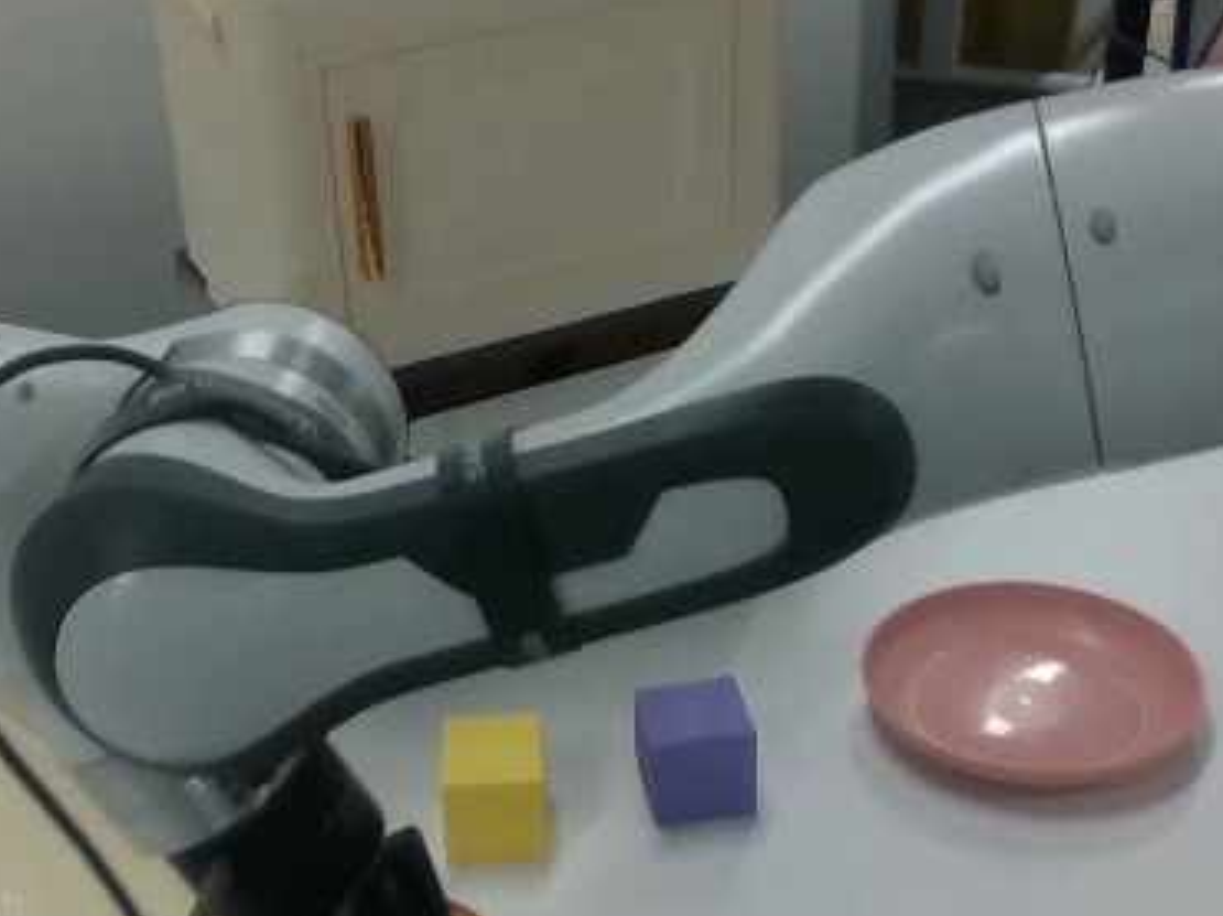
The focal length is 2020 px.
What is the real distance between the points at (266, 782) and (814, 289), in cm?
26.9
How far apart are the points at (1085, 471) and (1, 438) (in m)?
0.335
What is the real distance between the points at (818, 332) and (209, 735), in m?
0.203
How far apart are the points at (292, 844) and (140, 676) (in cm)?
17.6
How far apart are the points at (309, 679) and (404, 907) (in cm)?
23.4
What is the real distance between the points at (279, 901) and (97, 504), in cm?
21.9
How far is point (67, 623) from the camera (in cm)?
56.4
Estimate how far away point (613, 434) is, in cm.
54.4
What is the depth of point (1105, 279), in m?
0.537
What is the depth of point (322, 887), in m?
0.727
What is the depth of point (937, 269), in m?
0.548
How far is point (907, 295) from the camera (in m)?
0.546
